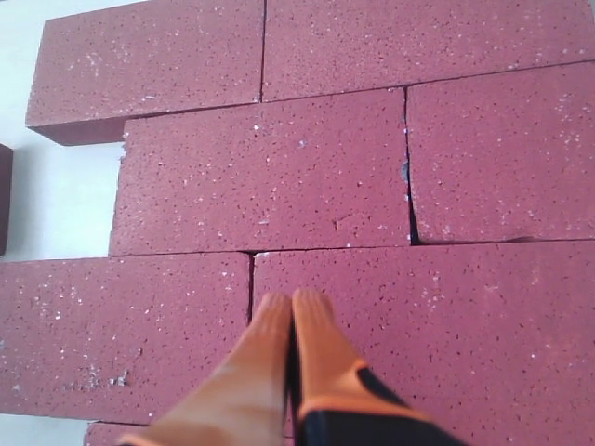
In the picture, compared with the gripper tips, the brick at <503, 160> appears higher.
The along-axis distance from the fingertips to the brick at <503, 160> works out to 19.0 centimetres.
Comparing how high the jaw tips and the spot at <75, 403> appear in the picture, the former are higher.
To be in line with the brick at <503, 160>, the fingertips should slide 13.8 centimetres right.
